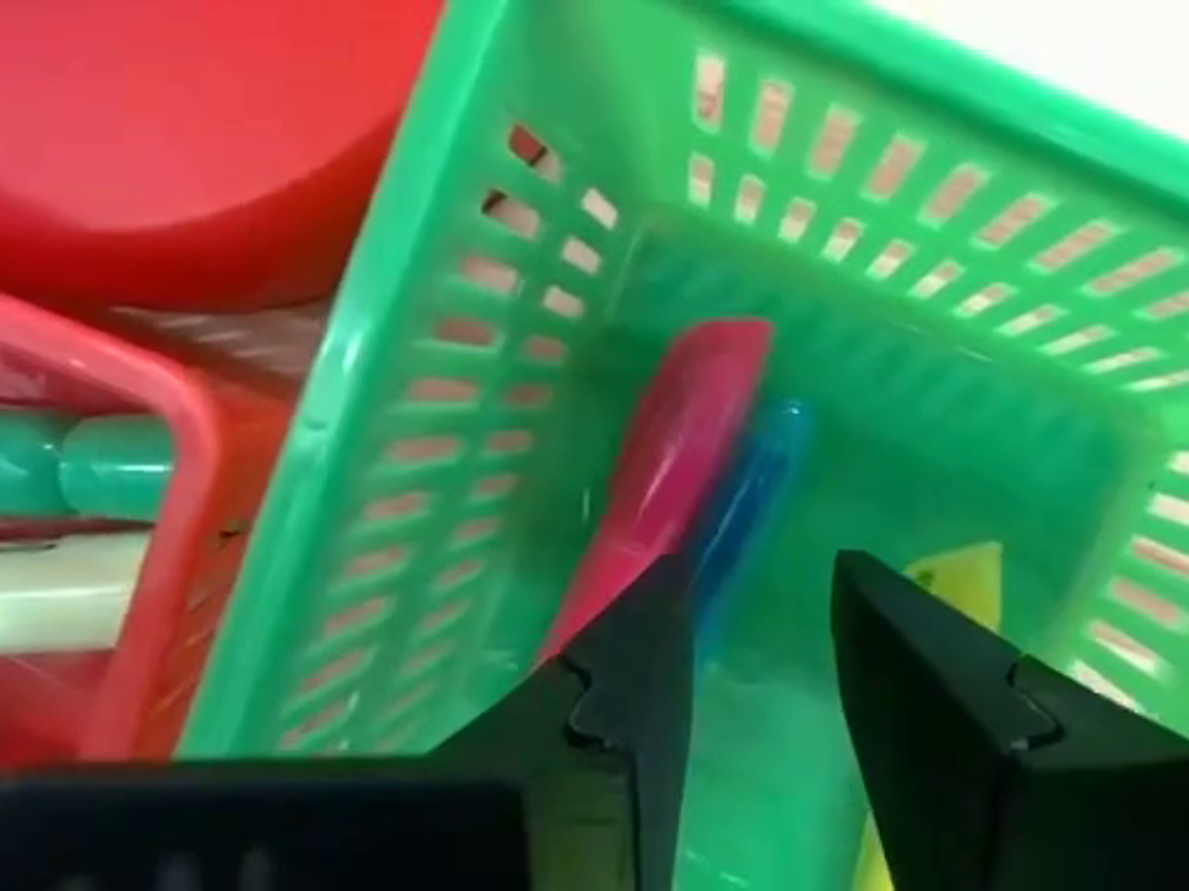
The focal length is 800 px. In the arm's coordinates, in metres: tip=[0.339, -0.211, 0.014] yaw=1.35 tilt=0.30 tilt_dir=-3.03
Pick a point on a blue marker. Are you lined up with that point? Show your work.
Blue marker: pixel (751, 496)
Going straight down, the gripper lands at: (774, 548)
Error right in the picture ≈ -0.003 m
Error up in the picture ≈ 0.010 m
Picture right, in the arm's axes = (cos(yaw), sin(yaw)) = (cos(1.35), sin(1.35)) = (0.219, 0.976)
Picture up, in the arm's axes = (-sin(yaw), cos(yaw)) = (-0.976, 0.219)
Move = error right × picture right + error up × picture up = -0.003 × (0.219, 0.976) + 0.010 × (-0.976, 0.219) = (-0.010, -0.001) m
New position = tip + move = (0.339, -0.211) + (-0.010, -0.001) = (0.329, -0.212) m
Distance to move = √((-0.010)² + (-0.001)²) = 0.010 m
Lined up (within 0.02 m)? 0.010 < 0.02, so yes
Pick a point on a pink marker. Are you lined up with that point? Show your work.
Pink marker: pixel (677, 459)
Going straight down, the gripper lands at: (774, 548)
Error right in the picture ≈ -0.014 m
Error up in the picture ≈ 0.015 m
Picture right, in the arm's axes = (cos(yaw), sin(yaw)) = (cos(1.35), sin(1.35)) = (0.219, 0.976)
Picture up, in the arm's axes = (-sin(yaw), cos(yaw)) = (-0.976, 0.219)
Move = error right × picture right + error up × picture up = -0.014 × (0.219, 0.976) + 0.015 × (-0.976, 0.219) = (-0.018, -0.010) m
New position = tip + move = (0.339, -0.211) + (-0.018, -0.010) = (0.321, -0.221) m
Distance to move = √((-0.018)² + (-0.010)²) = 0.021 m
Lined up (within 0.02 m)? 0.021 ≥ 0.02, so no
